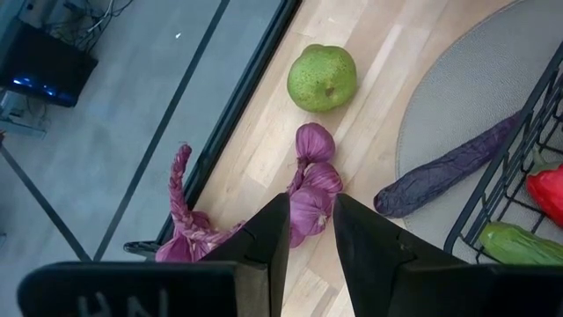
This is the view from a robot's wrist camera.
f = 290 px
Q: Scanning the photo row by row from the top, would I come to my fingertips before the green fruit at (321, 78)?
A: No
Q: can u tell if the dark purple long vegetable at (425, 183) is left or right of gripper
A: Right
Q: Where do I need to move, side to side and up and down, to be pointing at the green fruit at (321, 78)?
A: 30 mm right / 34 mm up
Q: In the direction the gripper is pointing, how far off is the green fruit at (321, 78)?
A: About 227 mm
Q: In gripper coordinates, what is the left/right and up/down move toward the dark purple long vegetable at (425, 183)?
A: 124 mm right / 57 mm down
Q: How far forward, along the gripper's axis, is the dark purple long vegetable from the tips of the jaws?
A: About 151 mm
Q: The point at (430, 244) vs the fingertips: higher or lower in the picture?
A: Lower
